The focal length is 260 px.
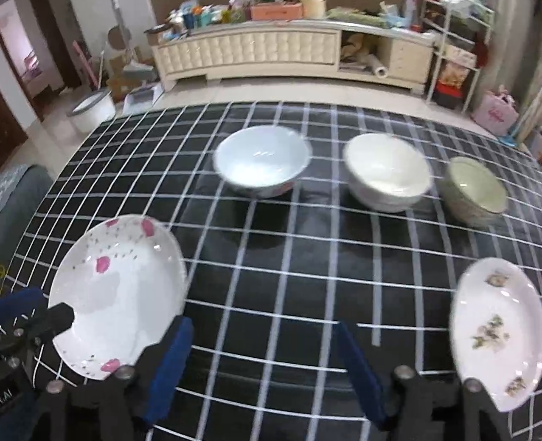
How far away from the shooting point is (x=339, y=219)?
31.0 centimetres

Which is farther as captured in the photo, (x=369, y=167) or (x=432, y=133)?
(x=432, y=133)

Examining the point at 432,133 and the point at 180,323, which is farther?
the point at 432,133

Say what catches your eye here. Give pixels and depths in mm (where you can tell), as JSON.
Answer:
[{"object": "black checked table", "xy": [284, 261], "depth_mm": 281}, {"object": "cluttered cream cabinet", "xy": [284, 49], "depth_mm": 1317}, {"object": "rack", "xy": [458, 49]}]

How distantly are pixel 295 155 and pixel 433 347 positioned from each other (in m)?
0.28

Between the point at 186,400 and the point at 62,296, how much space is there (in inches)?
7.63

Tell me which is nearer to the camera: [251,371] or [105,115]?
[251,371]

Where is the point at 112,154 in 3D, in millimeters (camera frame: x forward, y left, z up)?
(438, 311, 140)

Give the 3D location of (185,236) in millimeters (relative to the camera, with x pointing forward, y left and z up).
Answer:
(309, 106, -18)

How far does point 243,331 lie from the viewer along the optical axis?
0.24 meters

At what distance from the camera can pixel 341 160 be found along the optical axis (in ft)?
1.23

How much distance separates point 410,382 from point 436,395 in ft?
0.04

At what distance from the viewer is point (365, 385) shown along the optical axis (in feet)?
0.23

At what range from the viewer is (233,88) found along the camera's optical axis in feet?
4.80

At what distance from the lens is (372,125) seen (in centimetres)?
42.8

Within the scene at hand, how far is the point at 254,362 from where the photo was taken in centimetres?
21.8

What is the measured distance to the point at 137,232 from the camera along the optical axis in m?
0.27

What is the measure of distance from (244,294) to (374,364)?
200mm
